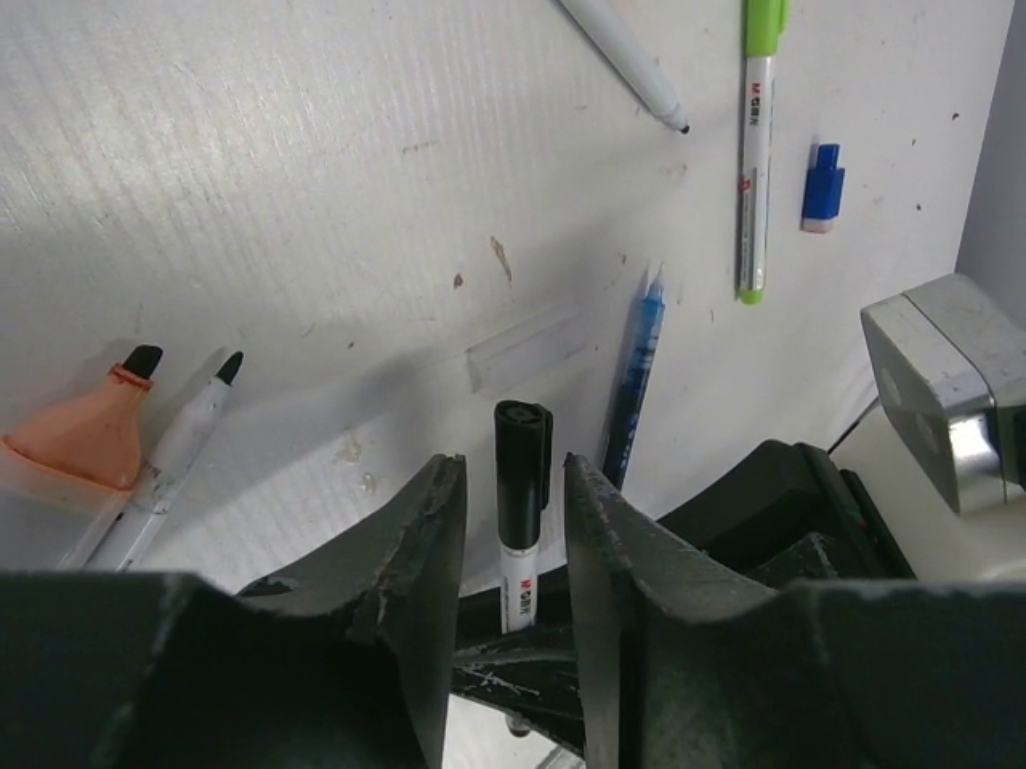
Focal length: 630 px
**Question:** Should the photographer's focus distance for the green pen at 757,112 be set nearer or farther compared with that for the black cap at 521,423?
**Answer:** Farther.

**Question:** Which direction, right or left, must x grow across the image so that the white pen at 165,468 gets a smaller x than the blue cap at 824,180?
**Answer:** Right.

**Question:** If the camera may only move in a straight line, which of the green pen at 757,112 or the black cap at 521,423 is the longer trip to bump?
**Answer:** The green pen.

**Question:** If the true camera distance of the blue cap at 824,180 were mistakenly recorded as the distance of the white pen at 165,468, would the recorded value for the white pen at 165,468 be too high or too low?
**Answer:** Too high.

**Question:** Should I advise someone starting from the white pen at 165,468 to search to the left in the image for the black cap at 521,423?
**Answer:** No.

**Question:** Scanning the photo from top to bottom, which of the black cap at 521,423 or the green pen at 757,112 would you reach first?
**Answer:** The green pen.

